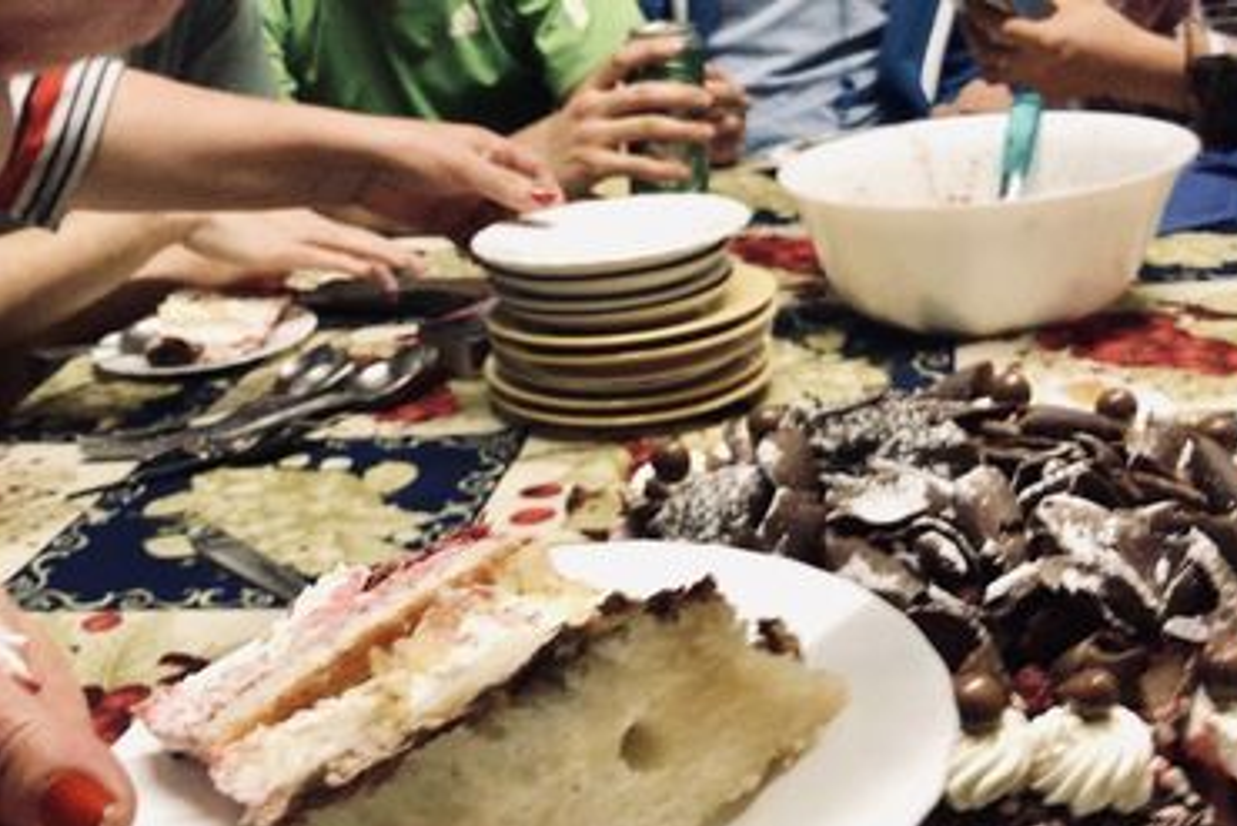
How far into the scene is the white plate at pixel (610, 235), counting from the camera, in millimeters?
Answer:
It's roughly 1475 millimeters from the lens.
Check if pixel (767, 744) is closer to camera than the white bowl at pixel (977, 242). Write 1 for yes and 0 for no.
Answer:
1
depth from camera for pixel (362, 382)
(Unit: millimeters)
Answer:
1474 millimeters or so.
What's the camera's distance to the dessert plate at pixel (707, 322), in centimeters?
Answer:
About 137.6 centimeters from the camera.
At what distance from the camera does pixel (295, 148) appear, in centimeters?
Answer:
Looks like 170.1 centimeters.
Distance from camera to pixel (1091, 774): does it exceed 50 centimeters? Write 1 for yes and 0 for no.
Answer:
1
